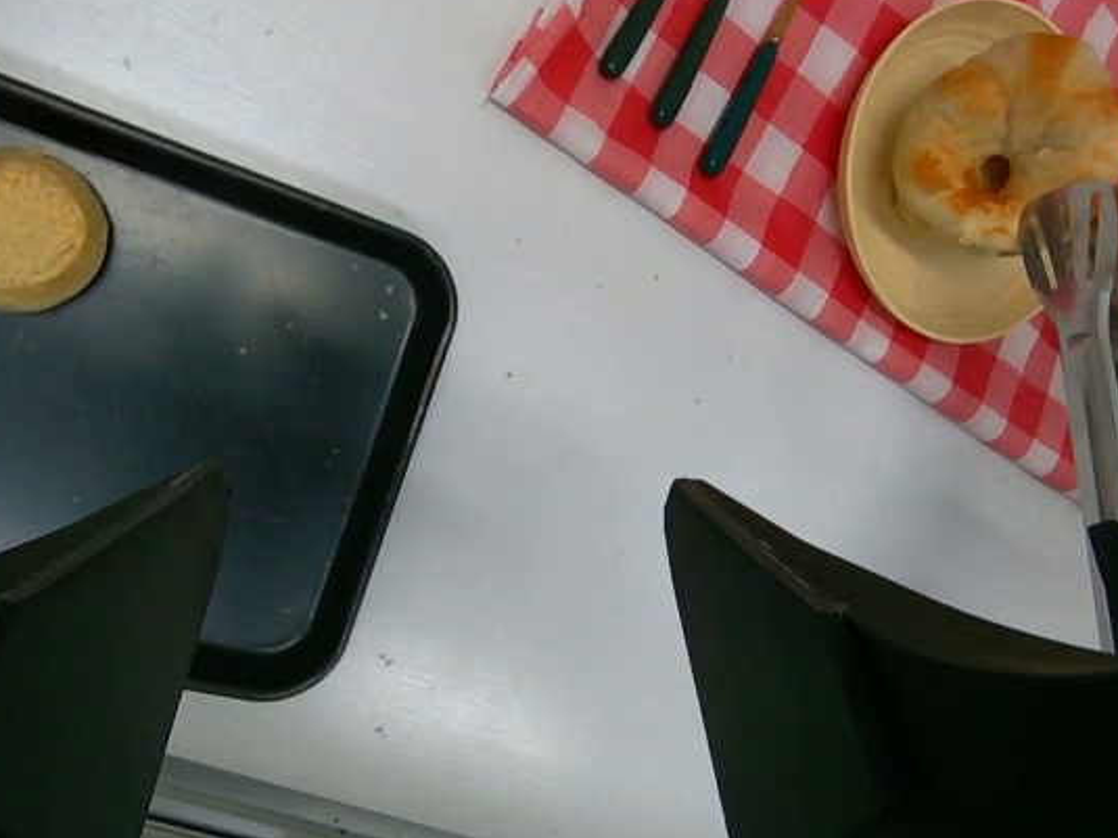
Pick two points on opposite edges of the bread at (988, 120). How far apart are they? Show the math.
True span ≈ 7.9 cm
Opposite edges: (954, 69), (1038, 194)
Span in pixels = √((1038 - 954)² + (194 - 69)²) = 151 px
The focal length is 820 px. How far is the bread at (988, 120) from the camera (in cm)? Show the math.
Depth = focal length · true span / span in pixels = 820 · 7.9 / 151 = 42.9 cm
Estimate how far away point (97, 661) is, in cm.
10.1
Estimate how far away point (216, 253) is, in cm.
38.6
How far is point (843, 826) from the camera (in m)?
0.079
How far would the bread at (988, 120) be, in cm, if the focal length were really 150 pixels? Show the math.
Depth = focal length · true span / span in pixels = 150 · 7.9 / 151 = 7.8 cm
